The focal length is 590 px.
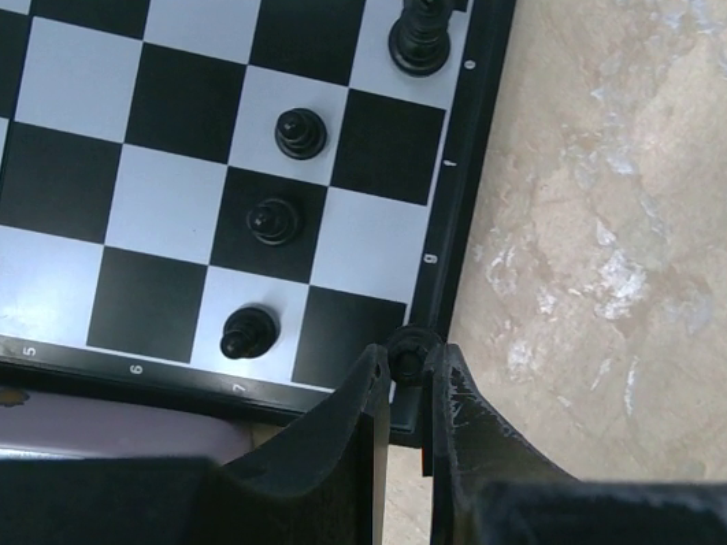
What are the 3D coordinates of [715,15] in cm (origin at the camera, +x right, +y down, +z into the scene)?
(12.8, -9.4, 19.5)

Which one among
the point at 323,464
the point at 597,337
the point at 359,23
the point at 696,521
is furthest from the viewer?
the point at 597,337

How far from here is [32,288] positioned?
0.193m

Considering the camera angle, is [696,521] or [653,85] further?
[653,85]

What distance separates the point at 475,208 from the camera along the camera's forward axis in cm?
20.3

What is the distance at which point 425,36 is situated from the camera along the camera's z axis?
17.0 cm

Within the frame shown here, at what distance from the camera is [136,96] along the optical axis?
0.618 feet

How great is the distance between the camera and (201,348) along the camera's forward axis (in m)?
0.193

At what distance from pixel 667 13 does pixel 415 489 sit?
0.194 meters

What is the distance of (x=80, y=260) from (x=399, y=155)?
0.336 ft

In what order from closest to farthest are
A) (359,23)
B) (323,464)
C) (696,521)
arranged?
(696,521)
(323,464)
(359,23)

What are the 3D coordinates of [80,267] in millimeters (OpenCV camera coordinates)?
(-85, -2, 193)

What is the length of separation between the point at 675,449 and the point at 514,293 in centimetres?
8.6

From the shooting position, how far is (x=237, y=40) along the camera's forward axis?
18.6cm

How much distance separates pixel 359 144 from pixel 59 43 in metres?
0.093

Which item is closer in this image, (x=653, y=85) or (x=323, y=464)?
(x=323, y=464)

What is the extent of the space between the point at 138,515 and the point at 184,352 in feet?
0.541

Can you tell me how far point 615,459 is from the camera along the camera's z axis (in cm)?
20.7

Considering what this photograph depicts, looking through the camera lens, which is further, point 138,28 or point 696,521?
point 138,28

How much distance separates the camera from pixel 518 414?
0.680ft

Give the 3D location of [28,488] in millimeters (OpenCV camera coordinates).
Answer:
(-18, 12, 36)

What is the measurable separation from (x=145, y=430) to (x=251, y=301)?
0.152ft

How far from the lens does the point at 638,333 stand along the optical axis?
8.02 inches
